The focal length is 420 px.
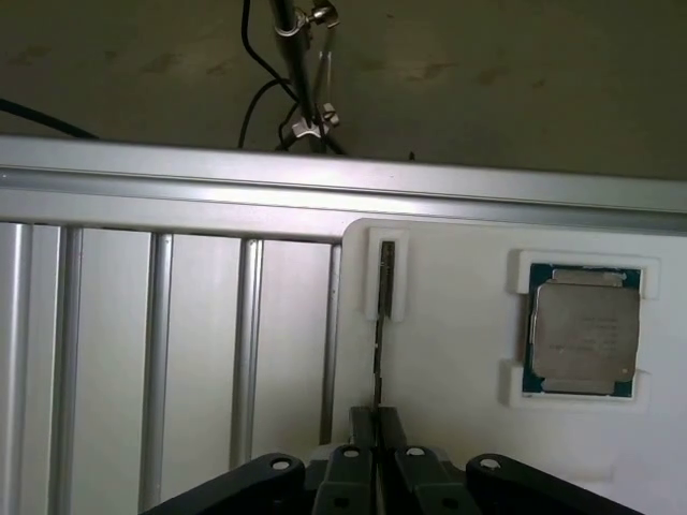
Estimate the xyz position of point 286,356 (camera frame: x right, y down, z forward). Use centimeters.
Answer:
(-2.5, 4.1, 18.5)

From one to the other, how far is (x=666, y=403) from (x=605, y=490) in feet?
0.149

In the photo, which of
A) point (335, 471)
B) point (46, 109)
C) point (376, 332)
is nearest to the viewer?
point (335, 471)

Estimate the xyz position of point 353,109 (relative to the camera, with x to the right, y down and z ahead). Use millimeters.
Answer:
(27, -371, 1026)

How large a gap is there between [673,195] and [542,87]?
1010mm

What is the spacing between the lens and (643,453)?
0.180 m

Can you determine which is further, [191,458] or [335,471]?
[191,458]

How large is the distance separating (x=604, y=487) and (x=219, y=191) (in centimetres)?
21.0

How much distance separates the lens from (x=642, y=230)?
0.187 m

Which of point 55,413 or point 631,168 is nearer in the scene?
point 55,413

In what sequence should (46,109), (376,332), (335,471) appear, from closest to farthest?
(335,471)
(376,332)
(46,109)

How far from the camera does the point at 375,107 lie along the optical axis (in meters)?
1.028

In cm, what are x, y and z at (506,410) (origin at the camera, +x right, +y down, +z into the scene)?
(7.0, 6.3, 17.9)

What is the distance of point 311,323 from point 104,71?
3.674ft

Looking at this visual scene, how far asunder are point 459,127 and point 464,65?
156mm

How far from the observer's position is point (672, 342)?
18.0 cm

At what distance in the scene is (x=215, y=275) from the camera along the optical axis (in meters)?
0.184

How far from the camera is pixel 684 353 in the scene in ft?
0.591

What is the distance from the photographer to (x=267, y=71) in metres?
1.026

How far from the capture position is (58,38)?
1.016 meters

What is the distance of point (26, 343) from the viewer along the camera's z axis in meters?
0.183

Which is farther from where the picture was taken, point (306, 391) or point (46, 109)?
point (46, 109)

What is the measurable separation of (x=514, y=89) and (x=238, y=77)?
2.233ft
